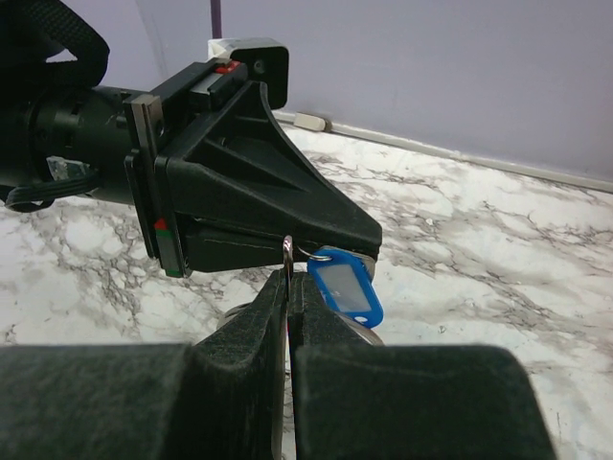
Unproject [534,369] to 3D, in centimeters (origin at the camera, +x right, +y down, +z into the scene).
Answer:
(19.4, 11.8, 32.0)

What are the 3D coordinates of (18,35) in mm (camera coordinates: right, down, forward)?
(-117, -79, 151)

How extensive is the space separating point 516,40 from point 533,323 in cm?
33.3

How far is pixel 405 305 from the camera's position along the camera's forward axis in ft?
1.235

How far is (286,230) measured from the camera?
0.143 meters

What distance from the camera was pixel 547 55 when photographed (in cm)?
44.3

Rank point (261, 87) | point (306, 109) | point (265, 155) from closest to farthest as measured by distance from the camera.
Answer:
point (265, 155) → point (261, 87) → point (306, 109)

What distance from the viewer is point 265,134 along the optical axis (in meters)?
0.180

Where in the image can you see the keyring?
(289, 249)

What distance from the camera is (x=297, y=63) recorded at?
0.623 metres

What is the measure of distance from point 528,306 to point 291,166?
31.3 centimetres

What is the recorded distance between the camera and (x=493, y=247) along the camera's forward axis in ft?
1.387

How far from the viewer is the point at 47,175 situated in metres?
0.174

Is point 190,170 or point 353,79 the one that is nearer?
point 190,170

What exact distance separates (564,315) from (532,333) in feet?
0.136

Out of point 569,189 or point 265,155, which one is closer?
point 265,155

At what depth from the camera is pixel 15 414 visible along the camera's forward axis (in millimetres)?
30

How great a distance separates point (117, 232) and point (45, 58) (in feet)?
1.195
